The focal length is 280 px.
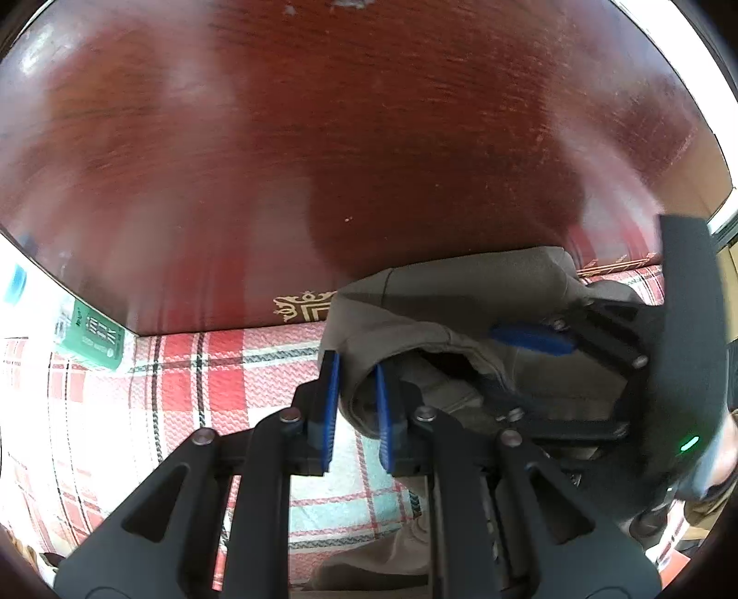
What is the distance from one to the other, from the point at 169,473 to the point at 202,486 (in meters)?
0.011

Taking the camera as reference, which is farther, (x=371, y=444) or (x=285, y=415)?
(x=371, y=444)

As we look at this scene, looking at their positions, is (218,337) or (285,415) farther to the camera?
(218,337)

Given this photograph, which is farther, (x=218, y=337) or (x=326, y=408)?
(x=218, y=337)

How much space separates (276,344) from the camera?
0.753 ft

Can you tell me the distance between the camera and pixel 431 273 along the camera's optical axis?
0.170 metres

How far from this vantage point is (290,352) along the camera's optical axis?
22.7 centimetres

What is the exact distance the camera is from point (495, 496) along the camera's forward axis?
54mm

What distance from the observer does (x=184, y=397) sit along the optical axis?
206 millimetres

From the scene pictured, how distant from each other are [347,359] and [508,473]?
0.263 ft

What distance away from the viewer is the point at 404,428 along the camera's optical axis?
0.240ft

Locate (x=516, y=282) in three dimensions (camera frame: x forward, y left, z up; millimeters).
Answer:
(165, -99, 13)

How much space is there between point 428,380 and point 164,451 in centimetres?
23.6

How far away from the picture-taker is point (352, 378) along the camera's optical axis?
11.4 cm

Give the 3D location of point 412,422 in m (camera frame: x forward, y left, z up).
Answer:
(0.074, -0.014, -0.034)

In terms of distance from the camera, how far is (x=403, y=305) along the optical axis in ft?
0.563

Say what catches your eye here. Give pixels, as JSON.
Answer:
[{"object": "gold ornament", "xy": [313, 308]}, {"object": "small green printed carton", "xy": [92, 335]}]

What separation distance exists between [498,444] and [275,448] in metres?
0.057
